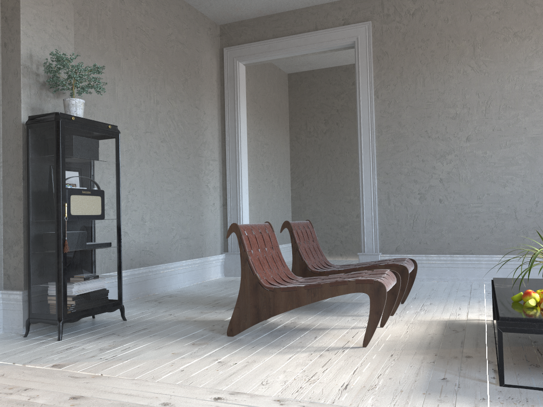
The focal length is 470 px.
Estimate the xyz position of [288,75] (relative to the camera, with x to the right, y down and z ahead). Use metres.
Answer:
(-0.05, -2.28, 8.36)

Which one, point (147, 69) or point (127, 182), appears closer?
point (127, 182)

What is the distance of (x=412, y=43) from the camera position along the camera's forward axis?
525 centimetres

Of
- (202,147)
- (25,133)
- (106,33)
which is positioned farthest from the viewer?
(202,147)

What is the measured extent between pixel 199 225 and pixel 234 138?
49.3 inches

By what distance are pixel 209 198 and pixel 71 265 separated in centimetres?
282

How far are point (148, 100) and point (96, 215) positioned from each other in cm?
191

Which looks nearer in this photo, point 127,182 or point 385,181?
point 127,182

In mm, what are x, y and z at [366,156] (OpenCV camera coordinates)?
(861, -545, 5397)

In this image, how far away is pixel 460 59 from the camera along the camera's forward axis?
5.06 m

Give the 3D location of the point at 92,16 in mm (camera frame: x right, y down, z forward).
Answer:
(-1763, -1654, 4144)

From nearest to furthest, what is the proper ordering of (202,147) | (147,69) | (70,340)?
(70,340), (147,69), (202,147)

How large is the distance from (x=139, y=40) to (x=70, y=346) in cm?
314

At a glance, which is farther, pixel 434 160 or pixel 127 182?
pixel 434 160

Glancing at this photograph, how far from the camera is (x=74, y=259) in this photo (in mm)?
3100

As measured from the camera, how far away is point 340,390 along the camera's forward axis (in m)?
1.99

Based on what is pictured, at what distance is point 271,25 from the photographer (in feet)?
19.4

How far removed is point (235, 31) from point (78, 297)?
165 inches

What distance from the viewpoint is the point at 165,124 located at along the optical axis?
16.6 ft

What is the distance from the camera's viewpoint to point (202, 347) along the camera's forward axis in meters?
2.72

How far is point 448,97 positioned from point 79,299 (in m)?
4.10

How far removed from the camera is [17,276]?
3.24 m

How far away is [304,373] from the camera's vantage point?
222cm
